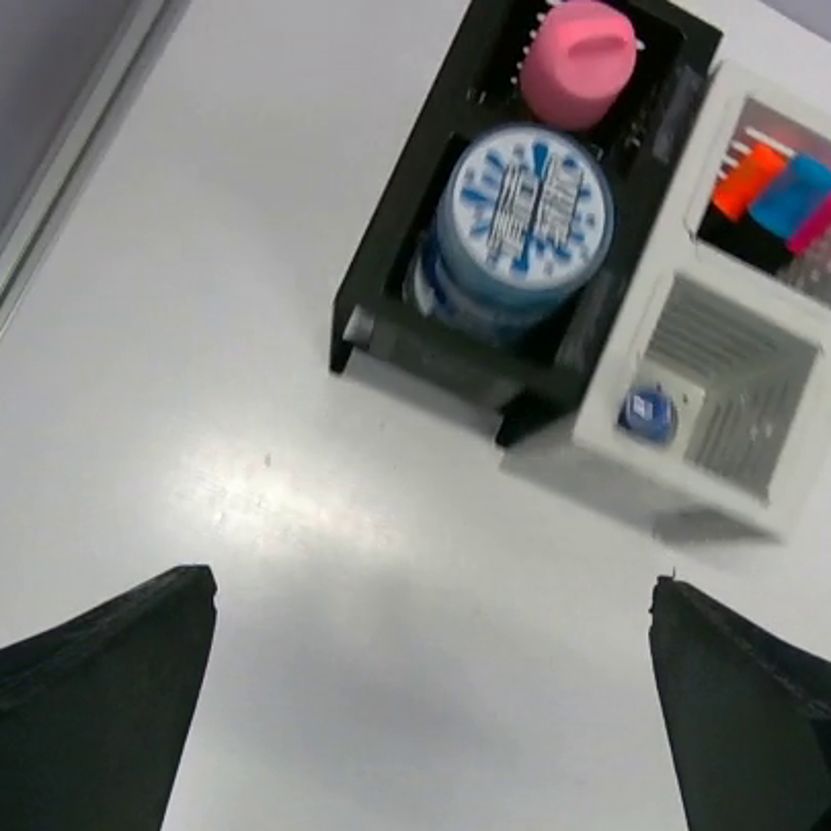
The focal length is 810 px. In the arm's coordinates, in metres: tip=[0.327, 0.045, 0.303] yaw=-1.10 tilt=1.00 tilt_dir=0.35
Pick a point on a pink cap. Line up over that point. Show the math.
Pink cap: at (579, 62)
Spot straight below the gripper: (349, 588)
Error right in the image ~ 0.078 m
Error up in the image ~ 0.208 m
Image right, in the arm's axes = (cos(yaw), sin(yaw)) = (cos(-1.10), sin(-1.10)) = (0.454, -0.891)
Image up, in the arm's axes = (-sin(yaw), cos(yaw)) = (0.891, 0.454)
Move = error right * image right + error up * image up = 0.078 * (0.454, -0.891) + 0.208 * (0.891, 0.454) = (0.221, 0.025) m
Goal = tip + move = (0.327, 0.045) + (0.221, 0.025) = (0.548, 0.070) m
Length of the move = sqrt(0.221**2 + 0.025**2) = 0.222 m
Already lined up (within 0.02 m)? 0.222 >= 0.02, so no
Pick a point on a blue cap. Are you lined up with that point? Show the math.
Blue cap: at (799, 189)
Spot straight below the gripper: (349, 588)
Error right in the image ~ 0.192 m
Error up in the image ~ 0.181 m
Image right, in the arm's axes = (cos(yaw), sin(yaw)) = (cos(-1.10), sin(-1.10)) = (0.454, -0.891)
Image up, in the arm's axes = (-sin(yaw), cos(yaw)) = (0.891, 0.454)
Move = error right * image right + error up * image up = 0.192 * (0.454, -0.891) + 0.181 * (0.891, 0.454) = (0.248, -0.089) m
Goal = tip + move = (0.327, 0.045) + (0.248, -0.089) = (0.575, -0.044) m
Length of the move = sqrt(0.248**2 + (-0.089)**2) = 0.263 m
Lined up (within 0.02 m)? 0.263 >= 0.02, so no
